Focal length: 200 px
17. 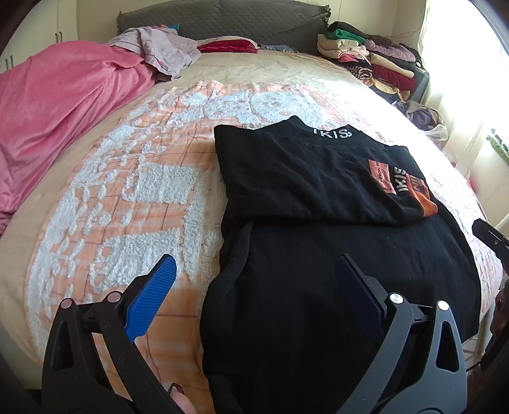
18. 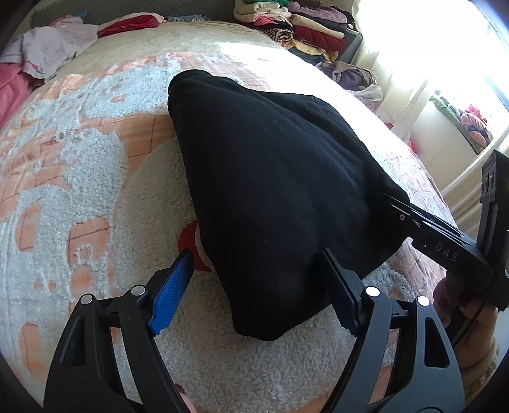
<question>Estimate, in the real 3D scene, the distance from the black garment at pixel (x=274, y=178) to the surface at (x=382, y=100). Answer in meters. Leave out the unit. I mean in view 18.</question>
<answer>1.632</answer>
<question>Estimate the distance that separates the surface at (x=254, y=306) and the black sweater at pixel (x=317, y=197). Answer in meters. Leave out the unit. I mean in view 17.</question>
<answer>0.132</answer>
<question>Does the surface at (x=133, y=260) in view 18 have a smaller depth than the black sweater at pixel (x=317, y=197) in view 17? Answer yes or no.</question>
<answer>Yes.</answer>
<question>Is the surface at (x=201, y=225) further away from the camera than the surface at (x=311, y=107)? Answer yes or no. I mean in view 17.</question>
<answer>No.</answer>
